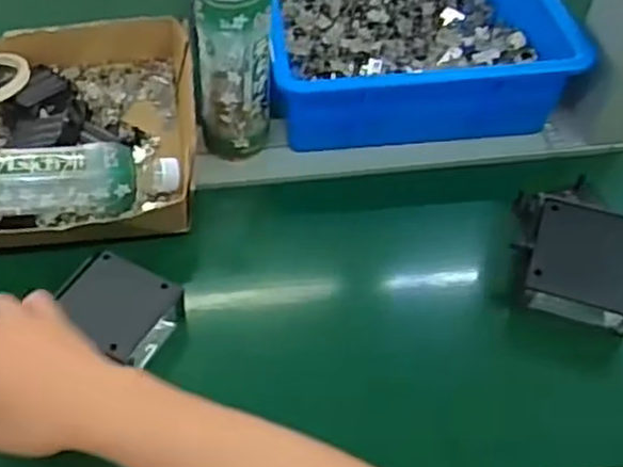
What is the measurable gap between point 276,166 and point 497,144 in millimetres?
218

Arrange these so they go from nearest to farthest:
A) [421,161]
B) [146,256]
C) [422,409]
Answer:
[422,409]
[146,256]
[421,161]

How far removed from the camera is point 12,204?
616 millimetres

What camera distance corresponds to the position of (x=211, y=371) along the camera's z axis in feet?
2.100

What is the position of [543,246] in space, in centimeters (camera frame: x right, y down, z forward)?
(17.6, 1.1, 64.2)

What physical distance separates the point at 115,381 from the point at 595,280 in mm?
380

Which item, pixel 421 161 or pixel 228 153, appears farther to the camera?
pixel 421 161

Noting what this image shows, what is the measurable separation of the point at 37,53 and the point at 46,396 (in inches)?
18.78

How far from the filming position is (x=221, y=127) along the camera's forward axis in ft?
2.324

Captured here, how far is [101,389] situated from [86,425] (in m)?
0.024

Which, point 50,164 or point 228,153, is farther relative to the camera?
point 228,153

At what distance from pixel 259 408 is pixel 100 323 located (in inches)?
5.78

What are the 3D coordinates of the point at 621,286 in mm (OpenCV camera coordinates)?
(228, 41, 630)

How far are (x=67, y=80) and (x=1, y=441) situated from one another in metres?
0.440

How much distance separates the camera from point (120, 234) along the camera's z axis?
644 mm

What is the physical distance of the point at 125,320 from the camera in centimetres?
57.3

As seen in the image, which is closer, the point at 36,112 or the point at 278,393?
the point at 278,393

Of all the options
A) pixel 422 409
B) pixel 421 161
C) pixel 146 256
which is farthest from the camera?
pixel 421 161

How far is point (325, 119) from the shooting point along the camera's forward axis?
2.370 feet

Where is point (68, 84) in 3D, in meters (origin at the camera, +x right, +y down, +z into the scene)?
(-0.257, -0.158, 0.770)

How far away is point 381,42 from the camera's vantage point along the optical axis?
84.5cm

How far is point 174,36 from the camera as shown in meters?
0.830

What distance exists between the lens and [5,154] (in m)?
0.616
